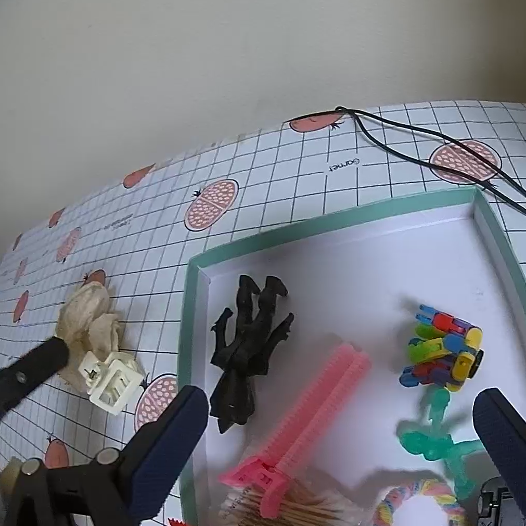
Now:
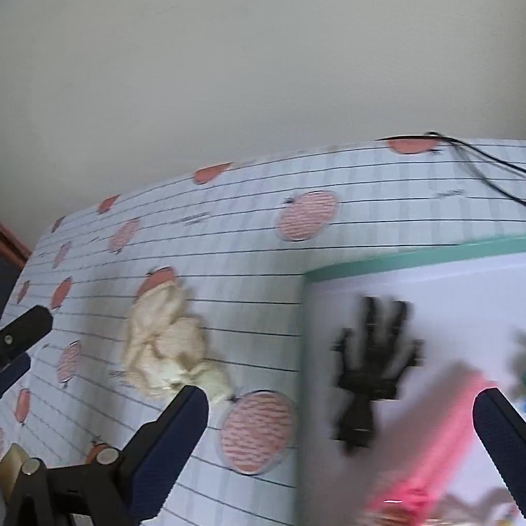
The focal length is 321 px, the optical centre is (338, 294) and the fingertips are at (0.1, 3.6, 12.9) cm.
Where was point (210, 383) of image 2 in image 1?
[123, 372]
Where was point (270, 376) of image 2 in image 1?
[171, 361]
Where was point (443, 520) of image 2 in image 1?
[313, 500]
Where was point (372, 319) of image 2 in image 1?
[244, 296]
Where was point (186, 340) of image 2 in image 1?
[104, 333]
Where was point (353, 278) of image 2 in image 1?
[236, 259]
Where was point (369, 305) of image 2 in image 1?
[240, 282]
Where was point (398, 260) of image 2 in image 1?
[277, 235]
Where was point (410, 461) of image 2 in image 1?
[272, 436]
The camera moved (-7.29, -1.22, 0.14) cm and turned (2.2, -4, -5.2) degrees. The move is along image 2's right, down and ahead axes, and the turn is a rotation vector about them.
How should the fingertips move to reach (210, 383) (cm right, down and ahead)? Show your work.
Match in image 1: (123, 372)
Lens distortion: too large to triangulate
Depth by eye ≈ 22.8 cm
Right of the camera ≈ -10.0 cm
Down from the camera ≈ 6.9 cm
Offset = (right, down, depth) − fingertips = (-10.0, 6.9, 22.8) − (0.1, 3.6, 12.9) = (-10.1, 3.3, 9.9) cm
Between the fingers? no
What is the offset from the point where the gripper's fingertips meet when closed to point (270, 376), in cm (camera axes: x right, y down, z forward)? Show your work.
Match in image 1: (171, 361)
Lens distortion: too large to triangulate
Depth by eye ≈ 24.2 cm
Right of the camera ≈ -5.3 cm
Down from the camera ≈ 6.4 cm
Offset = (right, down, depth) − fingertips = (-5.3, 6.4, 24.2) − (0.1, 3.6, 12.9) = (-5.4, 2.8, 11.3) cm
Between the fingers? no
